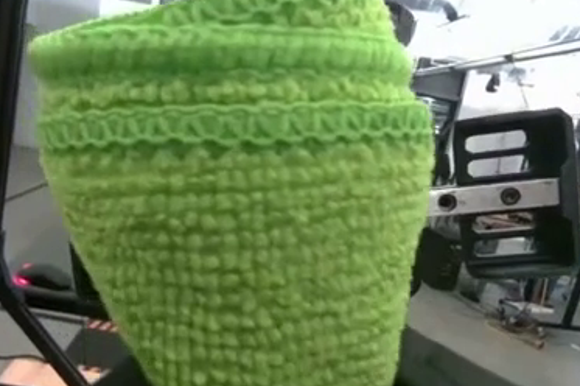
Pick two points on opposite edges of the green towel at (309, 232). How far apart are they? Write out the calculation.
Physical size: about 4.7 cm
Opposite edges: (100, 292), (426, 199)
Size in pixels = sqrt((426 - 100)^2 + (292 - 199)^2) = 339 px
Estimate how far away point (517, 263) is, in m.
0.182
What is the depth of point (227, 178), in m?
0.062
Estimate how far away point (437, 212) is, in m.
0.176
